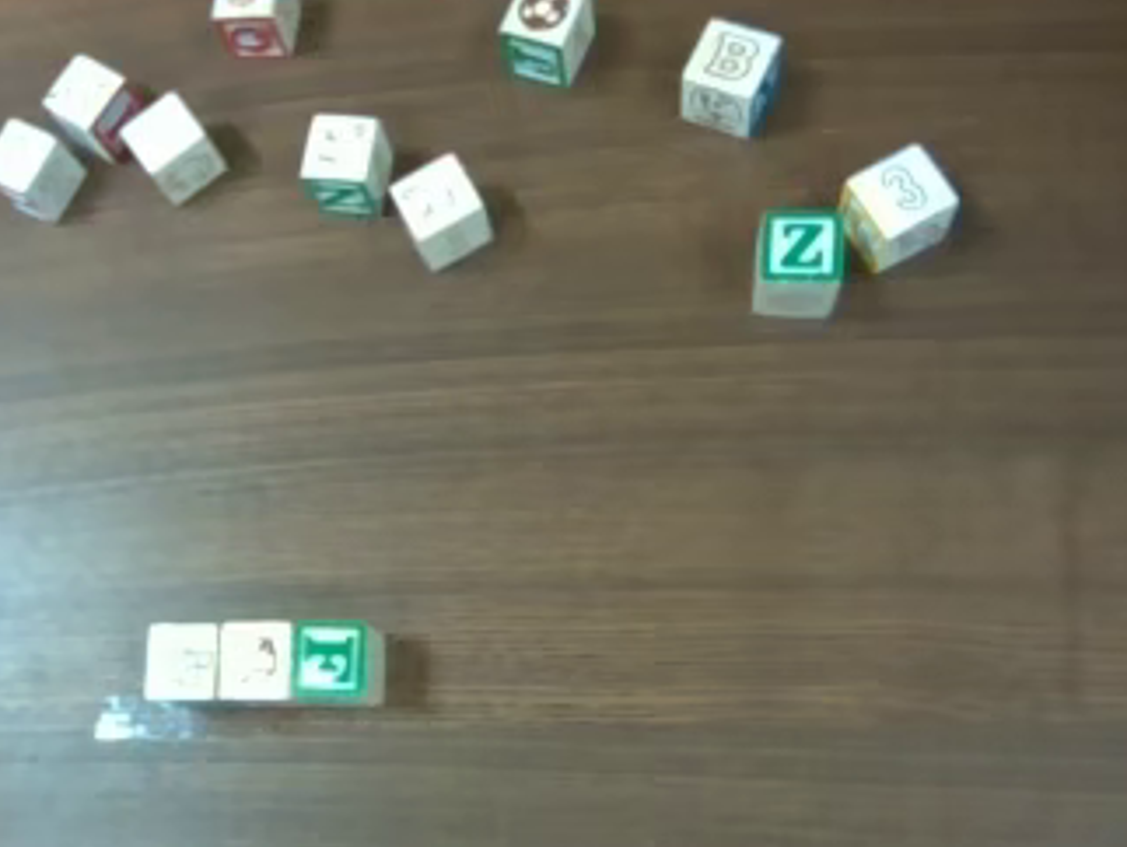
The green-faced cube near (799,232) — how wide is it in reality (inches)?
About 1.2 inches.

